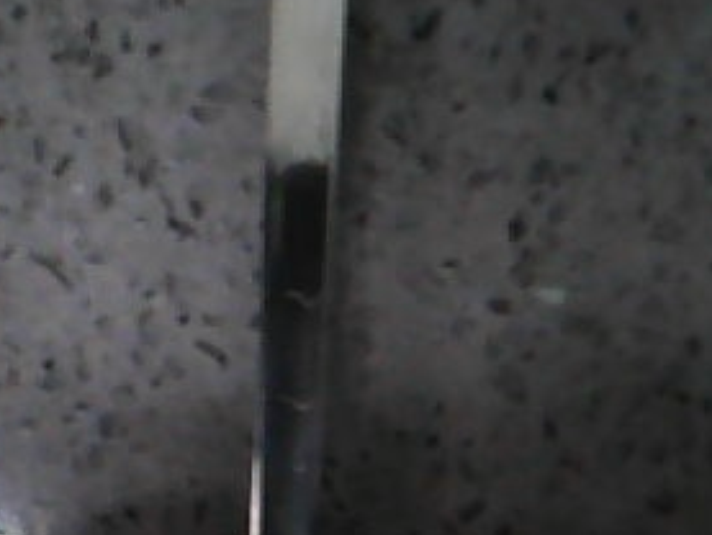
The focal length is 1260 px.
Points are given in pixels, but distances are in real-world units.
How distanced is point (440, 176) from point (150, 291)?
0.109 feet

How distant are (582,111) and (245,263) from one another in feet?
0.13

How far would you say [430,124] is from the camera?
5.37 inches

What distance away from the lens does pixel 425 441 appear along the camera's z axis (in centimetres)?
13.5

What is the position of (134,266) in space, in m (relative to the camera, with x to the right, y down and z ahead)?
(-0.024, 0.000, 0.134)

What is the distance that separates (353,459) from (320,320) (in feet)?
0.05

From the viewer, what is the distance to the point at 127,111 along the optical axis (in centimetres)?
13.4

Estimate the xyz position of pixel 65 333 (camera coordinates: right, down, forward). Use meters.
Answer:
(-0.031, 0.007, 0.133)

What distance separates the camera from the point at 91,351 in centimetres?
13.3

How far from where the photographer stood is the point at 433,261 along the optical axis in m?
0.14

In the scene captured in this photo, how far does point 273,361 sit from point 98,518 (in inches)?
0.99

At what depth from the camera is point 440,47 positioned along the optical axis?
0.14m

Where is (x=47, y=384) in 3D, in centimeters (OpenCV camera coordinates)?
(-3.3, 1.2, 13.3)

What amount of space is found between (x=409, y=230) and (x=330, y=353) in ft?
0.05

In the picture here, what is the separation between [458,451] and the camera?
0.14 m

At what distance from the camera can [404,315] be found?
5.34 inches

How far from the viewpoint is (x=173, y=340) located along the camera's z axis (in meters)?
0.13

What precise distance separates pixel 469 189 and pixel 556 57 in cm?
1.7
